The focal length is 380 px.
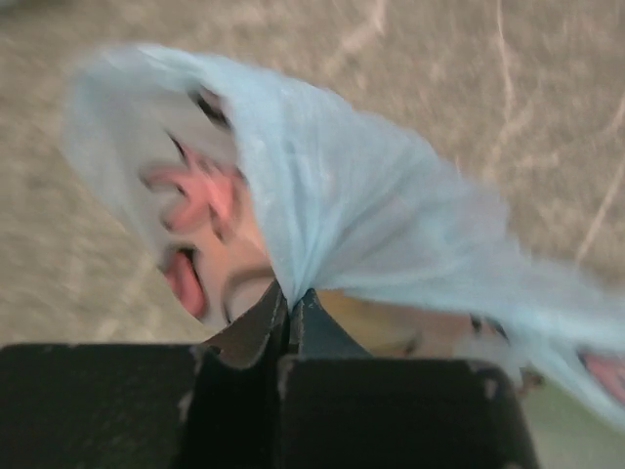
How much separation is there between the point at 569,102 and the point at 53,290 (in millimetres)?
445

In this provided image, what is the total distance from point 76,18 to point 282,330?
1.092 ft

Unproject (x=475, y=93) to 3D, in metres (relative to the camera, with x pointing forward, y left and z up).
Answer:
(0.325, -0.141, 0.123)

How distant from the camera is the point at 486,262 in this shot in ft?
0.957

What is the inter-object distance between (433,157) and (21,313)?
0.321 m

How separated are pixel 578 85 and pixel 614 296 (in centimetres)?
18.7

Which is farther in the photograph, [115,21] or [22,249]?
[115,21]

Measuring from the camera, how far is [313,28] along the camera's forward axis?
317mm

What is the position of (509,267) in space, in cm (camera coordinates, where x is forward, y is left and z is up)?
(29.9, -15.6, -2.4)

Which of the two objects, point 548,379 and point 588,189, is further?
point 588,189

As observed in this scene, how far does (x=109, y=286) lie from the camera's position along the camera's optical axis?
0.270m

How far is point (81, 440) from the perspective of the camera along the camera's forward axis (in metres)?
0.029

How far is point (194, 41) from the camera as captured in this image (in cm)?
30.4

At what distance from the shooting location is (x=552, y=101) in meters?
0.333

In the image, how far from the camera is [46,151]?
279 mm

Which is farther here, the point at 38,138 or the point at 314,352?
the point at 38,138

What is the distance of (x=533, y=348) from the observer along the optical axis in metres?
0.288
